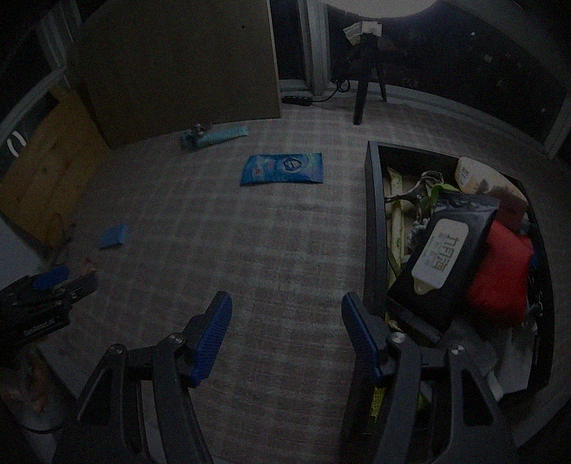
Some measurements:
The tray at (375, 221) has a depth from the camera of 0.21 m.
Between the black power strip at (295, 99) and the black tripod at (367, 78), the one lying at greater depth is the black power strip.
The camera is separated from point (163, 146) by 0.42 m.
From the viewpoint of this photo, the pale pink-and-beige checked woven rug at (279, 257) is 0.26 m away.
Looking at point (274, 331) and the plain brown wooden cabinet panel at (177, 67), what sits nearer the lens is point (274, 331).
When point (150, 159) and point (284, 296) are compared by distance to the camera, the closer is point (284, 296).
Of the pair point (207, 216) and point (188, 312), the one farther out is point (207, 216).
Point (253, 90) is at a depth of 0.36 m.
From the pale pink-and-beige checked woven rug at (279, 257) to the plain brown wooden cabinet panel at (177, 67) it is 0.44 m.
